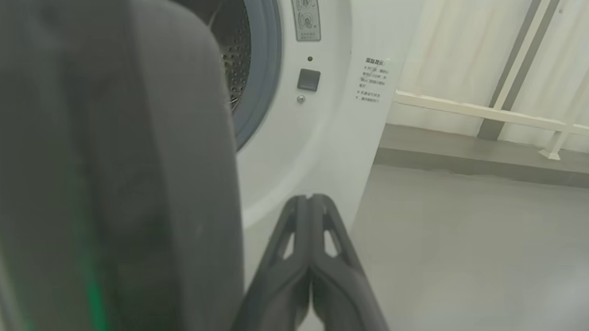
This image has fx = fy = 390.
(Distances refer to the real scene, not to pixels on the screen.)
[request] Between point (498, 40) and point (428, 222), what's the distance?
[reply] ~82.6 centimetres
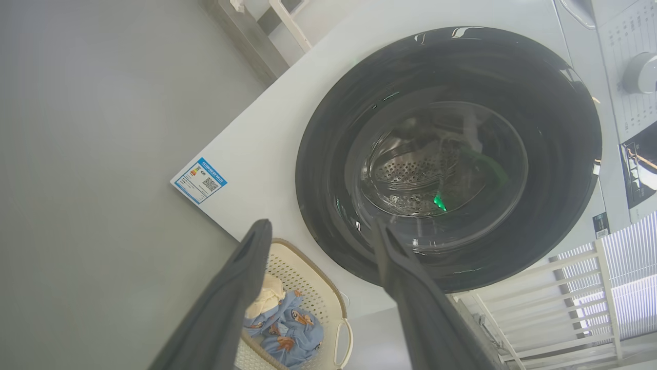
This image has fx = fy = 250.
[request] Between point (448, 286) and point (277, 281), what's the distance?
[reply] ~35.7 centimetres
